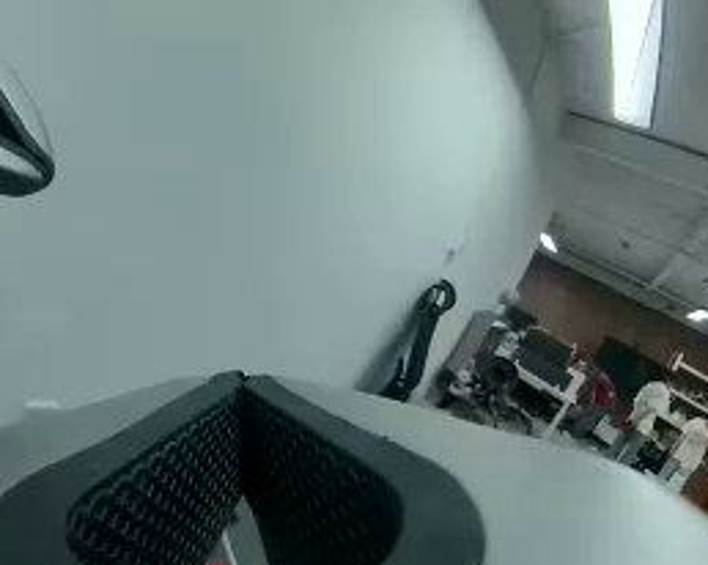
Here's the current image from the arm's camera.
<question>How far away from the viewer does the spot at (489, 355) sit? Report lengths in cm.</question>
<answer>355.3</answer>
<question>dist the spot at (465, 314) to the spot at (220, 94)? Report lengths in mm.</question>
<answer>2465</answer>
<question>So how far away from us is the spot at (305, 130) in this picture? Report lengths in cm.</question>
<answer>103.2</answer>
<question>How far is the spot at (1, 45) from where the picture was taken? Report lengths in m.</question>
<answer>0.422</answer>
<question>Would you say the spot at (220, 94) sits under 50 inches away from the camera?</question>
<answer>yep</answer>
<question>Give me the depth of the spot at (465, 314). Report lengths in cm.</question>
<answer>294.2</answer>
